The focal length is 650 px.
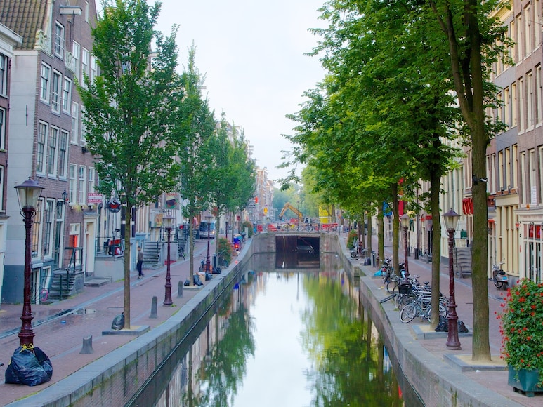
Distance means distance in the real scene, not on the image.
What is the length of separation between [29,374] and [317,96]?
21.1 m

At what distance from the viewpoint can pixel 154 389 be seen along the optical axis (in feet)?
57.6

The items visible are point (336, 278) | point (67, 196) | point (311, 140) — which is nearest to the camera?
point (311, 140)

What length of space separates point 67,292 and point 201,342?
880 cm

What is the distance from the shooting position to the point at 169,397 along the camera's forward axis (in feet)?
56.1

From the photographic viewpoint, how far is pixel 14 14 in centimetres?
3079

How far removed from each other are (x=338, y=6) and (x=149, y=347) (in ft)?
46.9

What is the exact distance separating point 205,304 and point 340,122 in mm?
10458

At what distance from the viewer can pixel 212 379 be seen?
19381 mm

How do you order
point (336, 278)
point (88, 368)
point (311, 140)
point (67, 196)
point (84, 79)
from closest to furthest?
point (88, 368) < point (84, 79) < point (311, 140) < point (67, 196) < point (336, 278)

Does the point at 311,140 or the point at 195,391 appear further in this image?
the point at 311,140

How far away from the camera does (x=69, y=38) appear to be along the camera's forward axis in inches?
1375

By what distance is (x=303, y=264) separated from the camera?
233ft

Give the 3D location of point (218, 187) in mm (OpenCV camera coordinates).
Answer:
(-3507, -1041, 42734)

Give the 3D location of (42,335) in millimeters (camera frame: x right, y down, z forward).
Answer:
(-6967, 4013, 20008)

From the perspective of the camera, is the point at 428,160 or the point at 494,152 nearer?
the point at 428,160

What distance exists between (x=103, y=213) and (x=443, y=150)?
93.1 feet

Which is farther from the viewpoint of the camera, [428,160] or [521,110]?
[521,110]

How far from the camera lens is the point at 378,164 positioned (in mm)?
20119

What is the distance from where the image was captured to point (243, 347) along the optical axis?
24.7 metres

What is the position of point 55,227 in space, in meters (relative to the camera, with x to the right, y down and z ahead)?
(-10.94, 1.23, 33.34)

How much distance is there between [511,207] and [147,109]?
70.1ft

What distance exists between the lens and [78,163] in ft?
122
